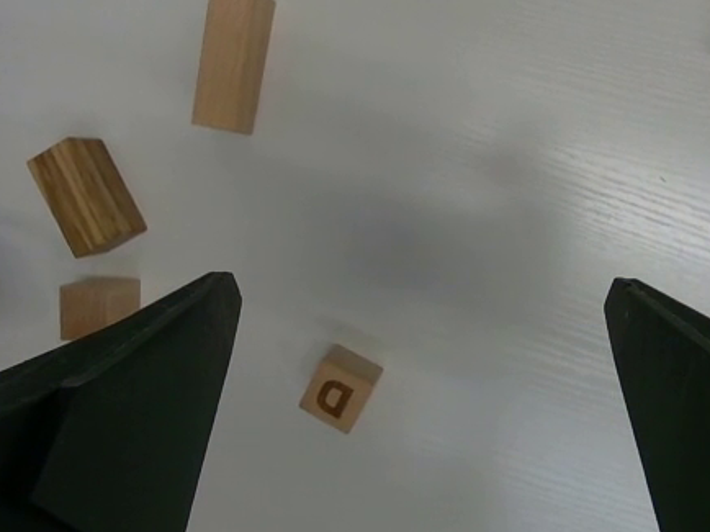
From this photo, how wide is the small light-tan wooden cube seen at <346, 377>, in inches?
1.2 inches

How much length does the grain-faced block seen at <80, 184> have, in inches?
2.5 inches

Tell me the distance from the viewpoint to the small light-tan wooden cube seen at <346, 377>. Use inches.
12.9 inches

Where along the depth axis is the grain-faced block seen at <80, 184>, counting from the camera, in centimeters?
34.0 centimeters

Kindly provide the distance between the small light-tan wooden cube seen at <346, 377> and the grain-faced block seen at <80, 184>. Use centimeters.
17.4 centimeters

